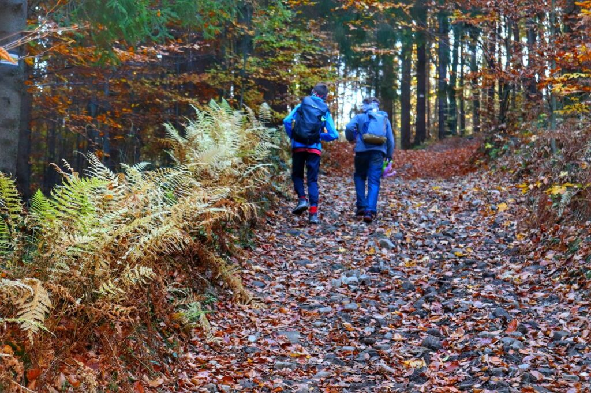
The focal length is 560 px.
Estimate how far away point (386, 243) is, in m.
8.71
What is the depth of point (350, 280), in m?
7.33
